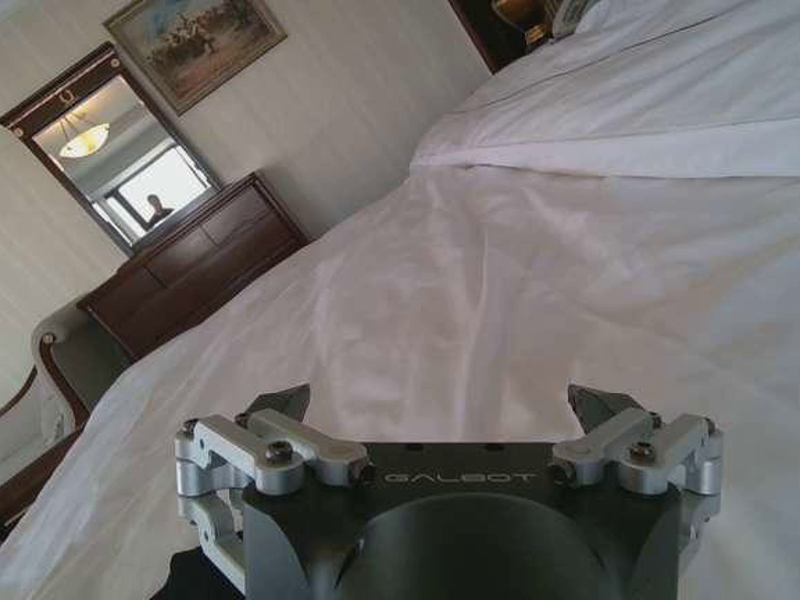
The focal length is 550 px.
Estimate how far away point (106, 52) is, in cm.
298.1
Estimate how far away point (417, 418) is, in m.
0.46
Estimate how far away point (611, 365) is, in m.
0.36
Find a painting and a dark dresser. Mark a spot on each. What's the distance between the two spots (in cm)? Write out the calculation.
Painting: pixel (203, 22), depth ~ 309.9 cm
Dark dresser: pixel (240, 232), depth ~ 293.3 cm
Offset across the image ~ 125.0 cm
Depth offset = 309.9 - 293.3 = 16.6 cm
Straight-line distance = sqrt(offset across the image**2 + depth offset**2) = sqrt(125.0**2 + 16.6**2) = 126.1 cm
